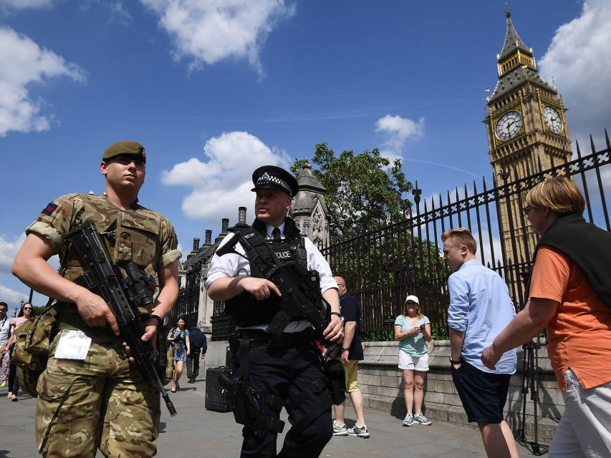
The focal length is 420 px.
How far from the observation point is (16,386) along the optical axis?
33.0ft

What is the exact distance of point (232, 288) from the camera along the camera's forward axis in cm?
239

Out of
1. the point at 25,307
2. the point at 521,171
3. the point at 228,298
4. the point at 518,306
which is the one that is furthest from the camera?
the point at 521,171

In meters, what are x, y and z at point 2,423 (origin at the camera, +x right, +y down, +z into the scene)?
(-4.68, 3.01, 6.37)

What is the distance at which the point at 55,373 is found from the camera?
2.02 m

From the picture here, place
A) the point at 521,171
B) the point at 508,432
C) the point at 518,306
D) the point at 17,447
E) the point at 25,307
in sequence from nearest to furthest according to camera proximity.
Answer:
the point at 508,432 < the point at 17,447 < the point at 518,306 < the point at 25,307 < the point at 521,171

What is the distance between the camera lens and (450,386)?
636 centimetres

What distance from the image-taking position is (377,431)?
5738 millimetres

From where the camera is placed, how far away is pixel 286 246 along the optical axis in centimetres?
268

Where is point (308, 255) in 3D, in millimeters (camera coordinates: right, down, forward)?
(18, 183, 2829)

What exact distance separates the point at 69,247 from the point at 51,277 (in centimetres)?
24

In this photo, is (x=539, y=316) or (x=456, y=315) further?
(x=456, y=315)

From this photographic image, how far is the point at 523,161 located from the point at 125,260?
6244cm

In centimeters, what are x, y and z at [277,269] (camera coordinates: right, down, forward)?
(-16, 23, 241)

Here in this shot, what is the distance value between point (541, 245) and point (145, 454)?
227 centimetres

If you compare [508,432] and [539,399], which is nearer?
[508,432]

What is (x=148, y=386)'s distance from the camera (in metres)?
2.25

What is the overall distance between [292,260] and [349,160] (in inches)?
961

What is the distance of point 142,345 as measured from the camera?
7.12ft

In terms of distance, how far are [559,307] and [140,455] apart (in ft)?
7.25

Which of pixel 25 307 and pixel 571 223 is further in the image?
pixel 25 307

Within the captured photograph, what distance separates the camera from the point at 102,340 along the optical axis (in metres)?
2.14

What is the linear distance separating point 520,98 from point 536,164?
12.9m
